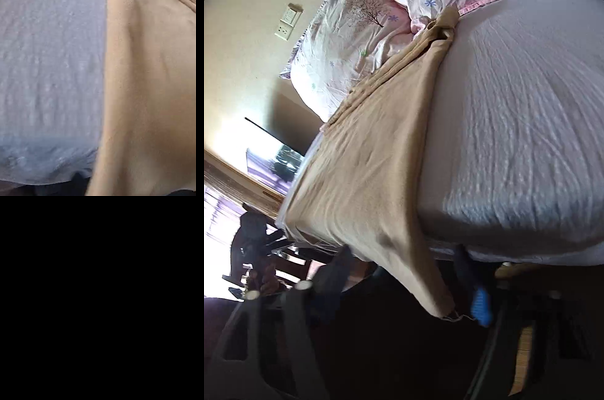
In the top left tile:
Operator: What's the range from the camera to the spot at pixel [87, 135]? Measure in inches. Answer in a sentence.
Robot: The estimated depth of the spot at pixel [87, 135] from the camera is 3.3 in.
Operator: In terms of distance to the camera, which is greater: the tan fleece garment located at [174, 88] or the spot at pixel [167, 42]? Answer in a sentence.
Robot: Out of the tan fleece garment located at [174, 88] and the spot at pixel [167, 42], the one further from the camera is the spot at pixel [167, 42].
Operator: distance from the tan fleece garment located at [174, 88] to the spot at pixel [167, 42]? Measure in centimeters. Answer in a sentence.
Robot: The distance from the tan fleece garment located at [174, 88] to the spot at pixel [167, 42] is 5.2 cm.
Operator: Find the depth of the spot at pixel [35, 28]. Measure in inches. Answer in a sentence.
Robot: From the viewpoint of this photo, the spot at pixel [35, 28] is 4.0 in away.
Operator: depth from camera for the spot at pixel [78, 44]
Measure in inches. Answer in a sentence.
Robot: The distance from the camera to the spot at pixel [78, 44] is 4.3 in.
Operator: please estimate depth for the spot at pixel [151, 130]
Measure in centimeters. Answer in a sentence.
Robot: From the viewpoint of this photo, the spot at pixel [151, 130] is 10.1 cm away.
